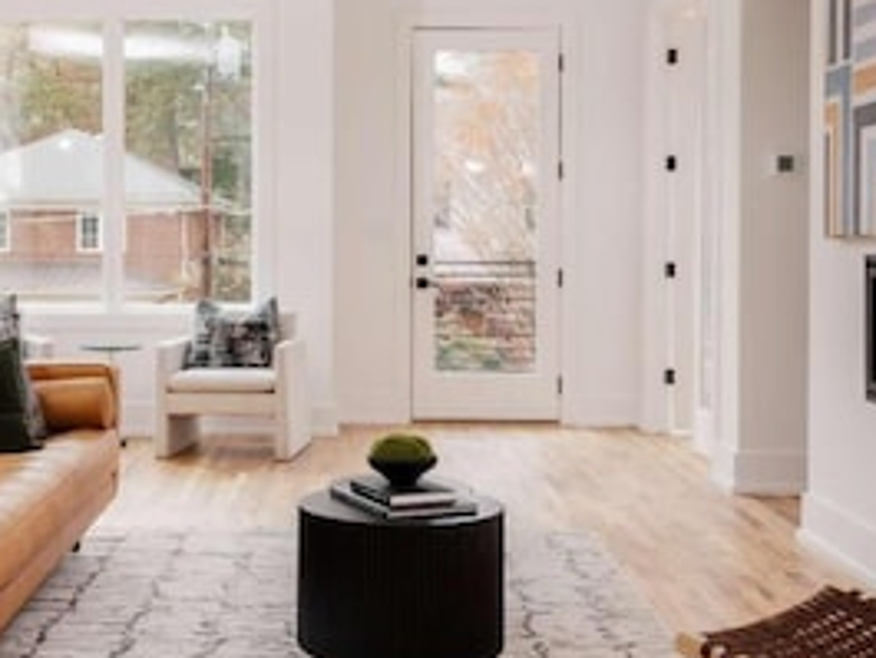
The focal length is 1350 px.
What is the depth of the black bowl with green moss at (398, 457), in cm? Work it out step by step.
Opposite edges: (379, 437), (424, 478)
Physical size ≈ 16.6 cm
Size in pixels = √((424 - 379)² + (478 - 437)²) = 61 px
Depth = focal length × physical size / size in pixels = 1350 × 16.6 / 61 = 367.4 cm
